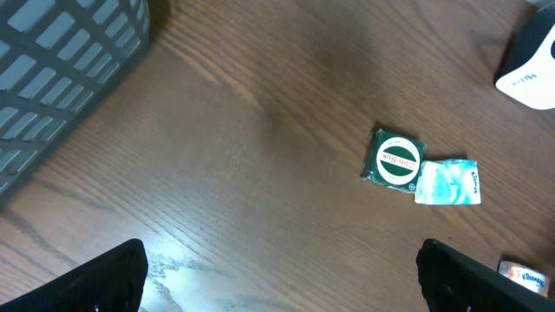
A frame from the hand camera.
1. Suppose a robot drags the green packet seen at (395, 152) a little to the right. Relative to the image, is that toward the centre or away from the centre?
away from the centre
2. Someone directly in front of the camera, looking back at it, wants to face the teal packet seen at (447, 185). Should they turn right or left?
left
